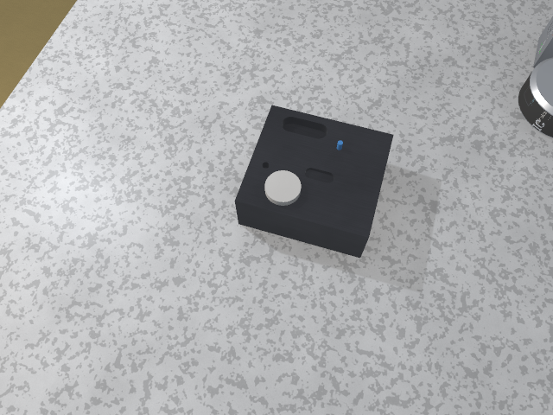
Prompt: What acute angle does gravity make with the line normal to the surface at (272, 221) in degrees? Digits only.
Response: 90

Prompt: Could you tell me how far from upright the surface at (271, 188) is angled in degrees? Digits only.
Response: 89

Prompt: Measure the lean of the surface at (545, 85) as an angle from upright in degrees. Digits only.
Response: 90

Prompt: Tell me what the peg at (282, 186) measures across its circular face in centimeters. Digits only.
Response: 3

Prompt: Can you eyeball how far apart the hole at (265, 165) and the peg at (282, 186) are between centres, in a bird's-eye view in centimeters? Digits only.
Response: 3

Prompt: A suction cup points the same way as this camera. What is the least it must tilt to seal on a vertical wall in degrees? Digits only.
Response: 63

